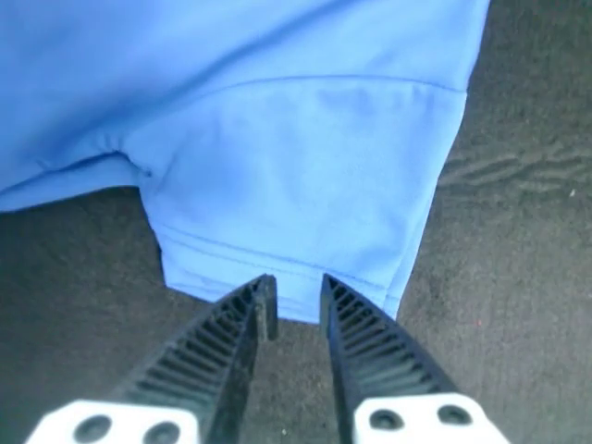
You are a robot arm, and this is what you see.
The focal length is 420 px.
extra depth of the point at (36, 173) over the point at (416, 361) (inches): 3.3
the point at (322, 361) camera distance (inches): 7.8
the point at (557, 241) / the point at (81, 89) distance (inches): 8.4
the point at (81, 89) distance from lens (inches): 6.4
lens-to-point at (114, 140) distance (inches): 6.8
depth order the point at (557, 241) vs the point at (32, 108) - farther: point at (557, 241)
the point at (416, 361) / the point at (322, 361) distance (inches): 4.5
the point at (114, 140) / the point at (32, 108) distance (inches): 1.2
